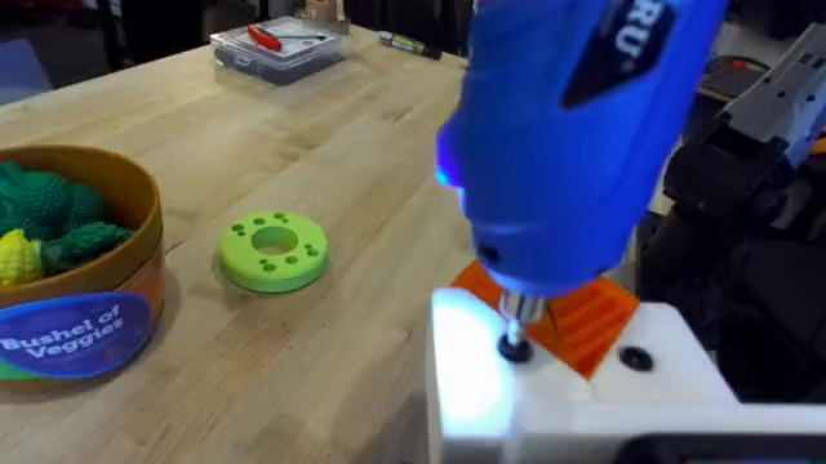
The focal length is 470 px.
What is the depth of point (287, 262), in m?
0.379
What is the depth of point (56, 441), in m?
0.261
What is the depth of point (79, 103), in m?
0.553
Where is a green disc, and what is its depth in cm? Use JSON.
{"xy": [274, 242], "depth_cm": 41.1}
